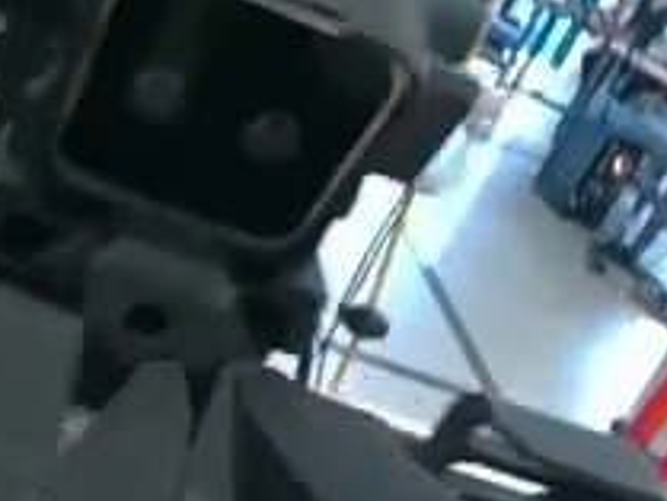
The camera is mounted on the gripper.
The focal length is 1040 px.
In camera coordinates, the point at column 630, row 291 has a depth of 4901 millimetres.
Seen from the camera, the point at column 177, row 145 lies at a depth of 159 millimetres.
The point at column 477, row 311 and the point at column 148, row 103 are 3677 millimetres apart.
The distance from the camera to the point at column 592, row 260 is 5079 millimetres.
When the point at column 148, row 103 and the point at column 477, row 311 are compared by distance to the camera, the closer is the point at column 148, row 103.
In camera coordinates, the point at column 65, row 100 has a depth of 153 millimetres.
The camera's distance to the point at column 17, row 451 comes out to 128 millimetres.
